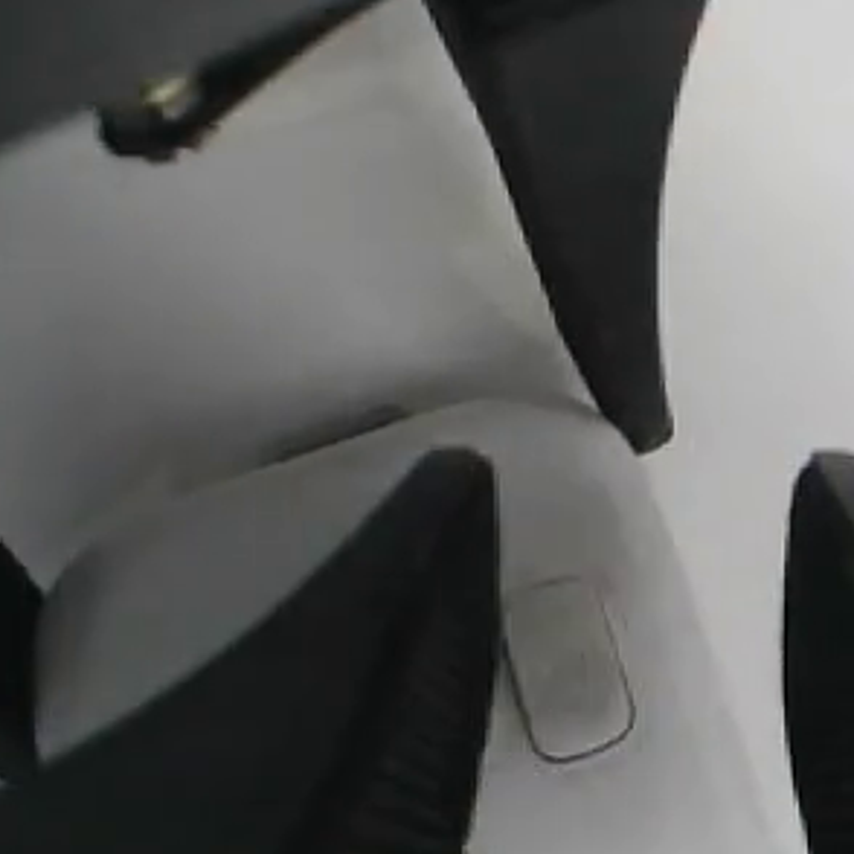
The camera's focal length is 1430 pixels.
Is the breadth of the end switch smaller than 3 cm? Yes.
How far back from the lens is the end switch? Approximately 15.6 cm.
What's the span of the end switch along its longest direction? Approximately 1.8 cm.
